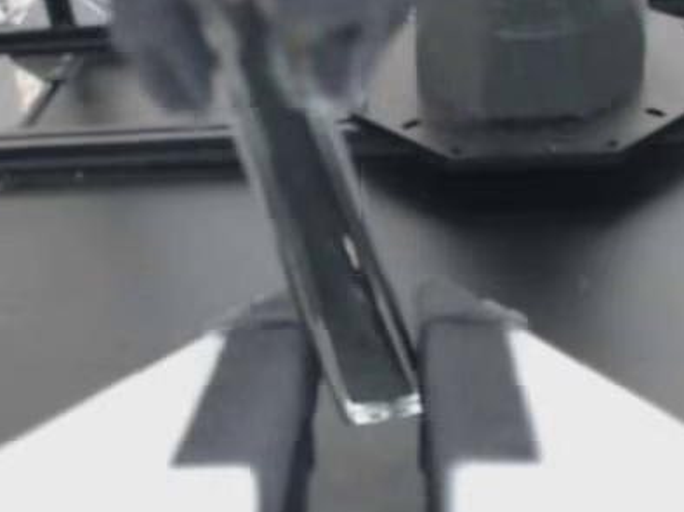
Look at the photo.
- the spot at (x=217, y=242) distance to camera (cm): 57.4
- lens-to-spot at (x=250, y=249) distance (cm): 56.5
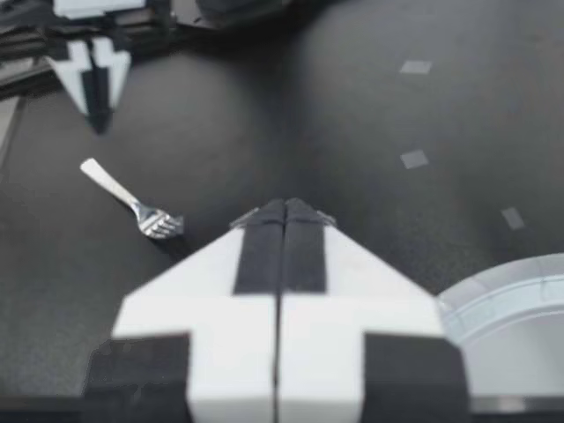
- the spot at (x=427, y=30) distance to camera (cm): 59.7
- lens-to-spot at (x=427, y=202) distance (cm): 43.4
